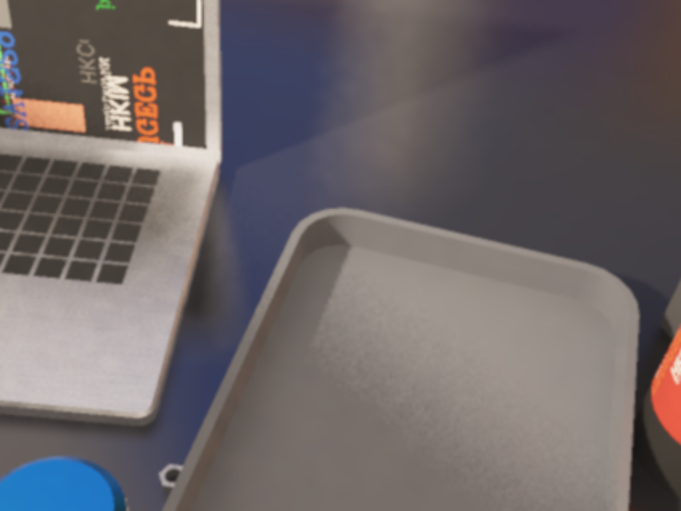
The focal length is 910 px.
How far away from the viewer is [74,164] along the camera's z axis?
641mm

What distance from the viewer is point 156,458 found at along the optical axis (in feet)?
1.611

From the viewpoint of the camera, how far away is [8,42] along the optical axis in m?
0.613

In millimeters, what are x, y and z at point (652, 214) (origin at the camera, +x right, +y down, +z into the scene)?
(232, -31, 666)

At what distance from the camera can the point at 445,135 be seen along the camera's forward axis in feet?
2.353

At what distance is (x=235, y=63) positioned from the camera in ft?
2.521

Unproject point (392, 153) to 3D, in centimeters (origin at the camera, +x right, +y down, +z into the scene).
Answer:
(4.0, -7.8, 69.6)

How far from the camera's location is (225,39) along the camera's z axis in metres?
0.794

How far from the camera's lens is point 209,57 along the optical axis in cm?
61.0

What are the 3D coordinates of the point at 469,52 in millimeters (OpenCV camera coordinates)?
(115, -180, 808)

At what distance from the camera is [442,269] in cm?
60.5

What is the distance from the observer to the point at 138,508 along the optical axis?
18.47 inches
